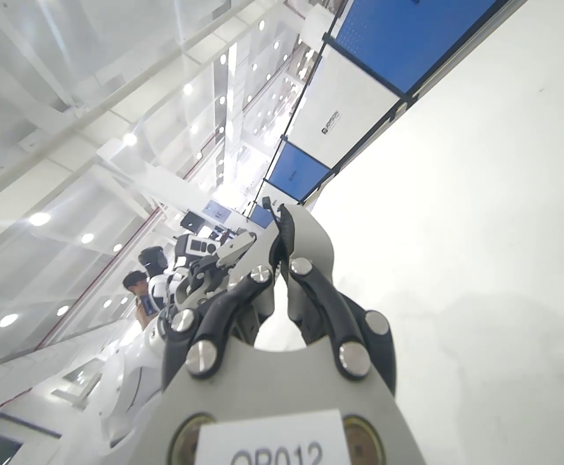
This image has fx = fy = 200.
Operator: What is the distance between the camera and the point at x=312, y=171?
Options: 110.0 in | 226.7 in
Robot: 110.0 in
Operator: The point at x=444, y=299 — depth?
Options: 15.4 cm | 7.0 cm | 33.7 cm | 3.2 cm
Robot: 15.4 cm
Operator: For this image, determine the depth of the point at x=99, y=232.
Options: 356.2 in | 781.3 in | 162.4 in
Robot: 162.4 in
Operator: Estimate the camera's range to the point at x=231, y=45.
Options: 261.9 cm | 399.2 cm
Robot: 399.2 cm
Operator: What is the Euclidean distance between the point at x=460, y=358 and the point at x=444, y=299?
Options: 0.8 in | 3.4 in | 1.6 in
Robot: 1.6 in
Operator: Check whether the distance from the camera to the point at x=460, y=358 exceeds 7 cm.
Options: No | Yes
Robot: Yes
